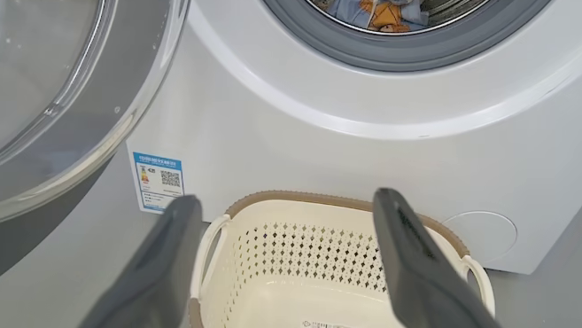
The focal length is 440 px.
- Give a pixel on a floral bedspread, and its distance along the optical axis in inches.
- Not in frame
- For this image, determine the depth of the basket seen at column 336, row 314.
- Roughly 22.0 inches
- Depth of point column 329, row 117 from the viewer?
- Roughly 19.4 inches
